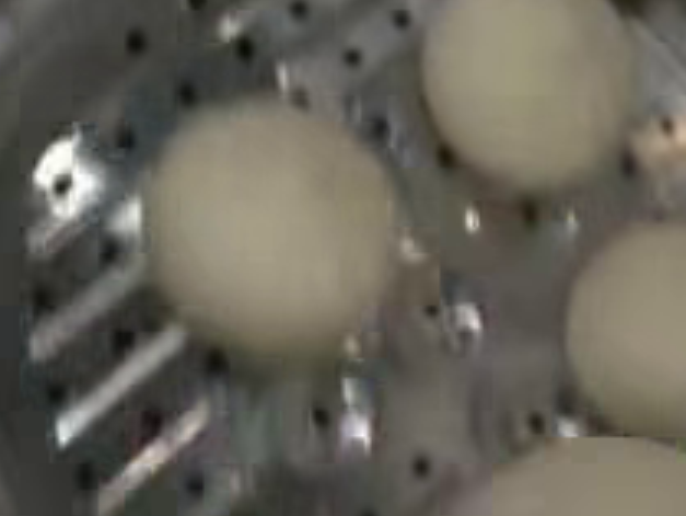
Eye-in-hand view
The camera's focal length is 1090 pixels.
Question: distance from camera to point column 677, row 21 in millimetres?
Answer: 386 mm.

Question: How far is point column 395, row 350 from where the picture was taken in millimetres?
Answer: 352 mm.

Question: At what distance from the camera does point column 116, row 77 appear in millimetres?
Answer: 365 mm.

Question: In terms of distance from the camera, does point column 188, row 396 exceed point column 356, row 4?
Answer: No.

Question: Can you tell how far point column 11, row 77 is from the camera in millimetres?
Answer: 350 mm.

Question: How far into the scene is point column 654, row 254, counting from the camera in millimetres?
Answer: 344 mm.

